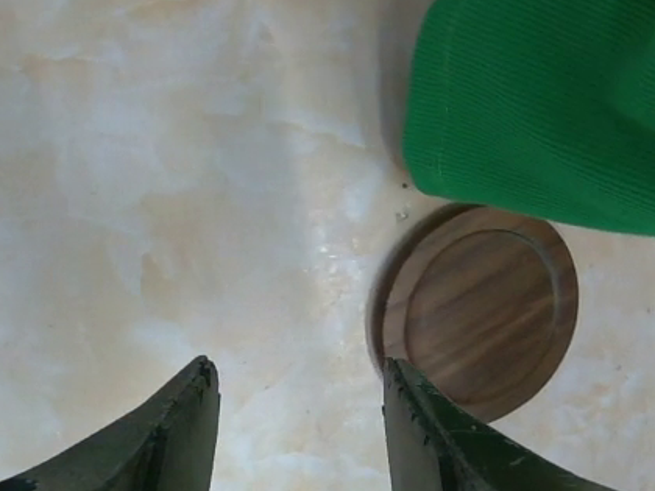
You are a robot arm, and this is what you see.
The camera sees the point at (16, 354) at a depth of 7.3 in.
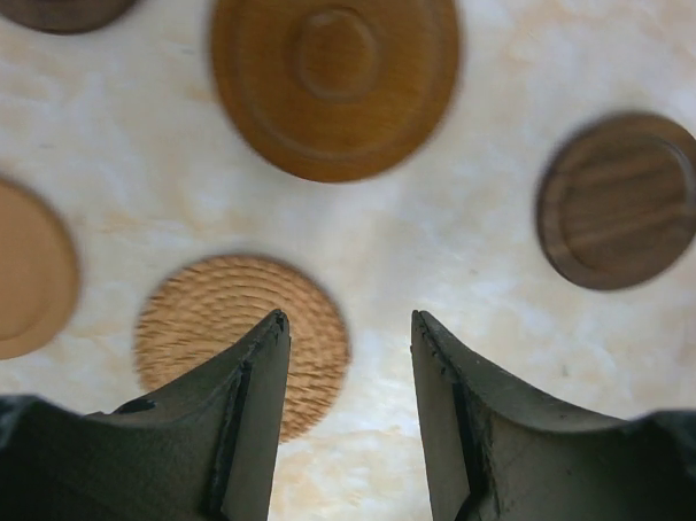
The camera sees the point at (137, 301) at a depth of 8.7 in.
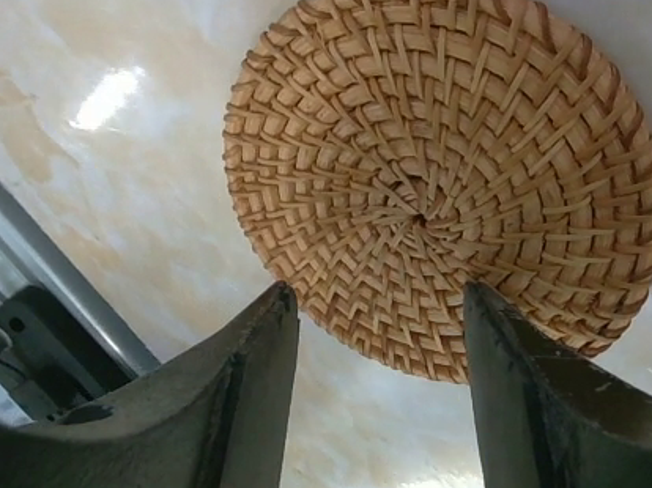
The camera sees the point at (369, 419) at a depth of 7.9 in.
